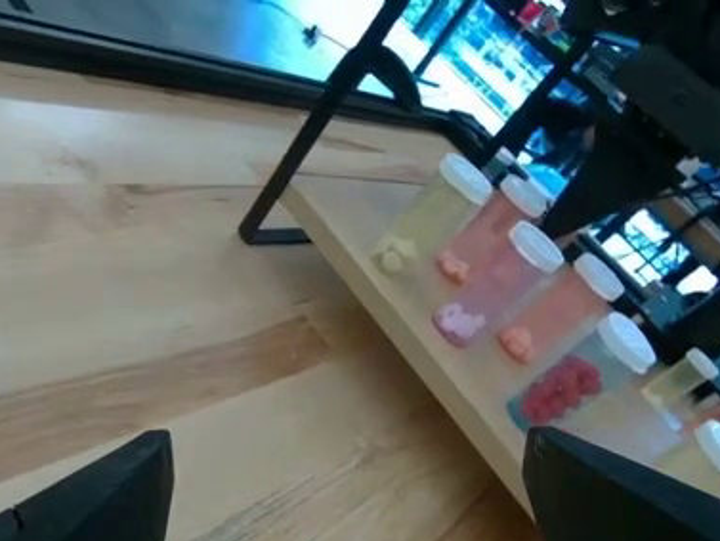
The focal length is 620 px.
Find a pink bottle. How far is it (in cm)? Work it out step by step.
Pixel: (573, 302)
Endpoints: (515, 359), (609, 268)
Size in pixels = √((609 - 515)² + (359 - 268)²) = 131 px
Physical size ≈ 6.4 cm
Distance from the camera = focal length · physical size / size in pixels = 620 · 6.4 / 131 = 30.3 cm
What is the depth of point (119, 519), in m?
0.081
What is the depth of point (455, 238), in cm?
31.2
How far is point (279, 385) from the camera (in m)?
0.280
